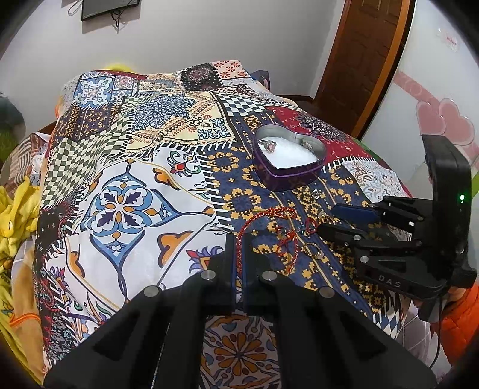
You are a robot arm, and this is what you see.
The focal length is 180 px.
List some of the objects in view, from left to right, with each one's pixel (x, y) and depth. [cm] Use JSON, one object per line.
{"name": "yellow cloth", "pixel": [118, 67], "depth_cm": 84.2}
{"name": "patchwork blanket", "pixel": [147, 177], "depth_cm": 18.2}
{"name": "silver ring", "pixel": [270, 145], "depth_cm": 23.2}
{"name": "red braided cord", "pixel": [284, 212], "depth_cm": 19.3}

